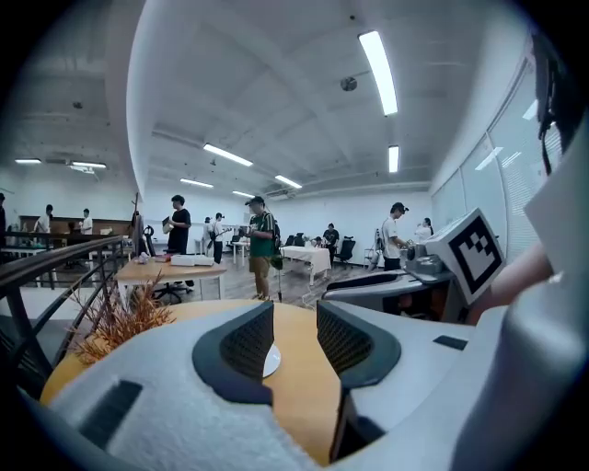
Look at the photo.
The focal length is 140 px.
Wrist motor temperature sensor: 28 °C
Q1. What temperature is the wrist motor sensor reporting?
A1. The wrist motor sensor is reporting 28 °C.

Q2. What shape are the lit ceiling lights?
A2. Long, thin rectangles

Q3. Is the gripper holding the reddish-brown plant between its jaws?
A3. No, the plant is off to the left of the jaws.

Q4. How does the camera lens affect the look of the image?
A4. Fisheye distortion with dark corners

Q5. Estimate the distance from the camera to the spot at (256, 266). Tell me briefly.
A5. 188 cm or so.

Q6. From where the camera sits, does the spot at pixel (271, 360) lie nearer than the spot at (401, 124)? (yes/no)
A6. yes

